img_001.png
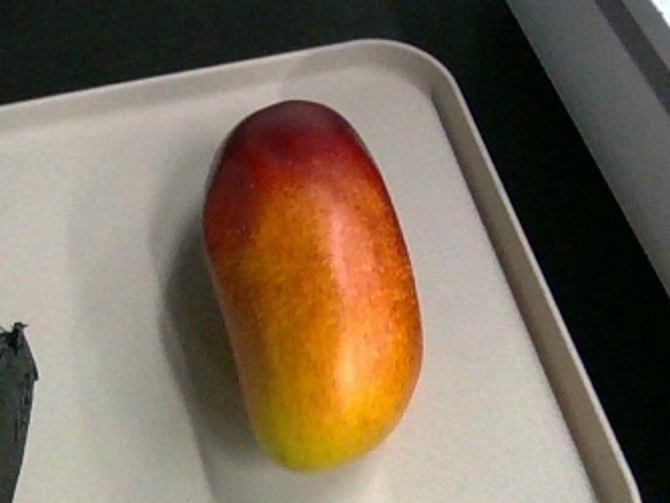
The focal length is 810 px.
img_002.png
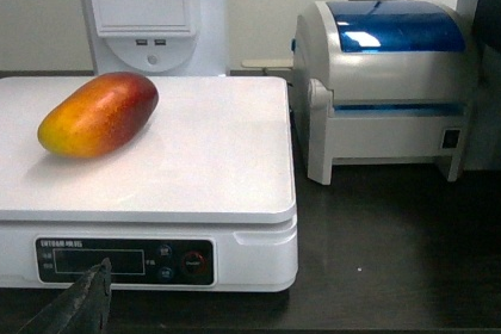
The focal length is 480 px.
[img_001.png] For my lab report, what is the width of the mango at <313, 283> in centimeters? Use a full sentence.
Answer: The mango at <313, 283> has a width of 5.7 cm.
